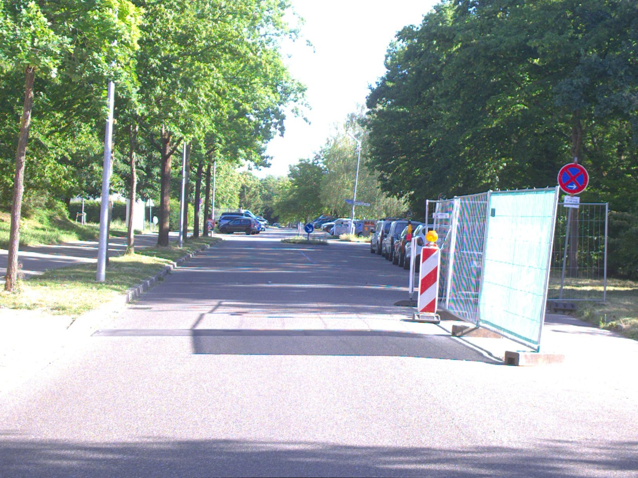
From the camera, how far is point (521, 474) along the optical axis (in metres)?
8.50

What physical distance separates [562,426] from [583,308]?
50.7ft

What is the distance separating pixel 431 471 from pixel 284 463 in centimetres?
94

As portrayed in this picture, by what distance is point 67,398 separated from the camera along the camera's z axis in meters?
11.8

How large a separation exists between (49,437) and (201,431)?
1.10 meters

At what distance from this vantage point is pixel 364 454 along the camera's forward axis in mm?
9156

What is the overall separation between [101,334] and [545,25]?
19643 mm

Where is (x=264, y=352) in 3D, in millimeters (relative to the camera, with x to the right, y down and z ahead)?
(-632, 1311, 15890)

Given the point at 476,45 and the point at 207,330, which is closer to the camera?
the point at 207,330

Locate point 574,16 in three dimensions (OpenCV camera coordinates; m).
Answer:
(6.44, -5.59, 34.57)

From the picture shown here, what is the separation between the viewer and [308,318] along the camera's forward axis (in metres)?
21.0

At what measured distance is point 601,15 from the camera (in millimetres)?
35314

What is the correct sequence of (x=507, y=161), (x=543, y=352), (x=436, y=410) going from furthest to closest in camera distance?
(x=507, y=161), (x=543, y=352), (x=436, y=410)

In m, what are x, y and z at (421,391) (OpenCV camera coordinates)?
(0.94, 1.39, 12.56)

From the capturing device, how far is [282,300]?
86.2ft

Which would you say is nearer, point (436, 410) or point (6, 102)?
point (436, 410)

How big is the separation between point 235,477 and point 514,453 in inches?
82.6

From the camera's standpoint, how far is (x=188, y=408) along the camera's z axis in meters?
11.3

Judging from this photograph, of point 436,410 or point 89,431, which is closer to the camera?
point 89,431

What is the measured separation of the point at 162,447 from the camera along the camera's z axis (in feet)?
30.2

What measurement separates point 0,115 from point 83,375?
3286 centimetres

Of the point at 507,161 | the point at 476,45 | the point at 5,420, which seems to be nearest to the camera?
the point at 5,420

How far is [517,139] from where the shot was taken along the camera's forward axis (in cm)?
4694
